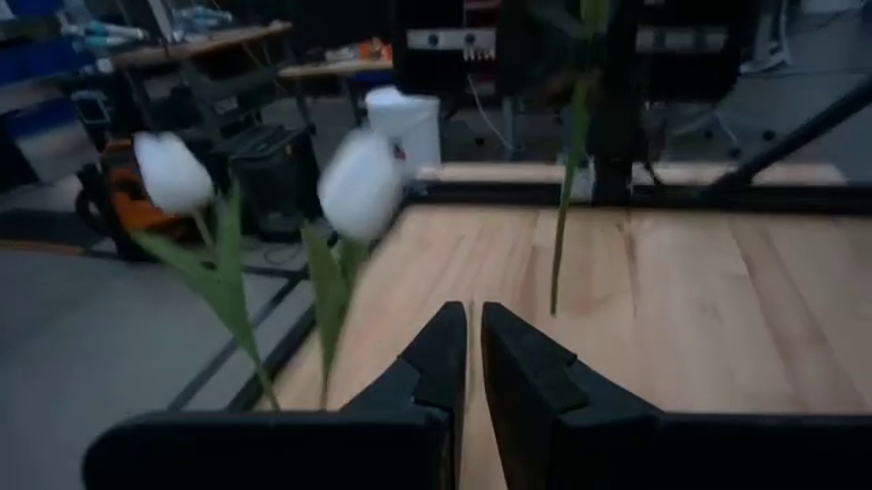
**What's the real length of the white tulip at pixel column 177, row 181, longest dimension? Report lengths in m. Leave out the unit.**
0.052

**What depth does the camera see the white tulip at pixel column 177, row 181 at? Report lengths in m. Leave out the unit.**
0.261

